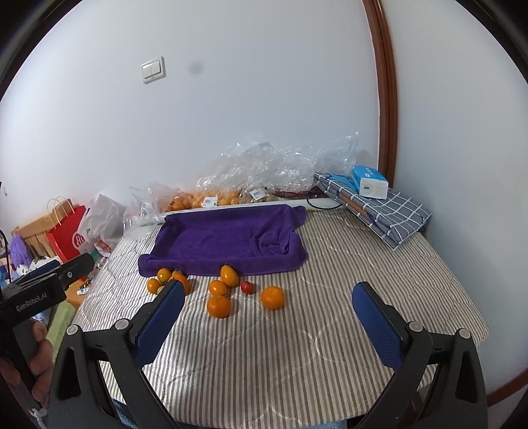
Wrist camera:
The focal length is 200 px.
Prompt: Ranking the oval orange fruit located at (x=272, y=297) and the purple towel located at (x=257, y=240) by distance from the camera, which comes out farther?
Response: The purple towel.

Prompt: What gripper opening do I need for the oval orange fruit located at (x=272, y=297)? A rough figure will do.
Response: Roughly 4 cm.

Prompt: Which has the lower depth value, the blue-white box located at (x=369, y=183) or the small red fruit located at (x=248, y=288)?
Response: The small red fruit.

